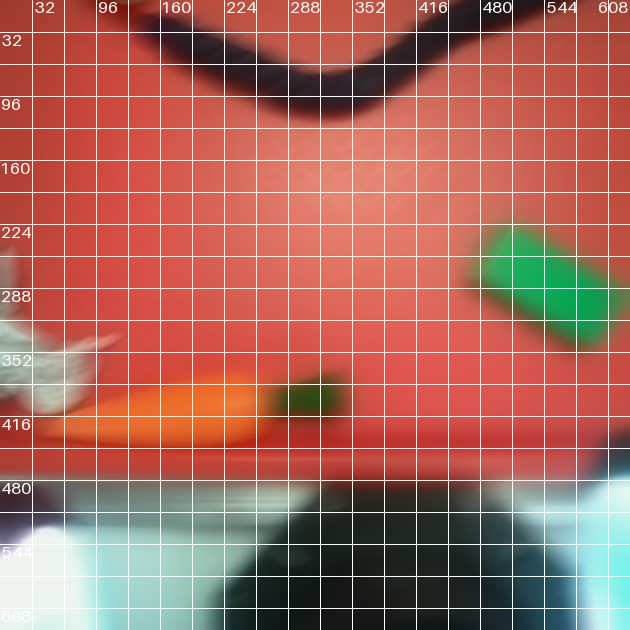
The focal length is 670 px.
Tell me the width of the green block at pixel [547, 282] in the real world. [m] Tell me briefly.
0.031 metres wide.
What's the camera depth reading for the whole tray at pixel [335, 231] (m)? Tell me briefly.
0.293 metres.
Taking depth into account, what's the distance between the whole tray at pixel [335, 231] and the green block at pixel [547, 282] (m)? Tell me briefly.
0.093 metres
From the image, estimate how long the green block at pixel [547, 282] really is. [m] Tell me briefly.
0.062 metres, roughly.
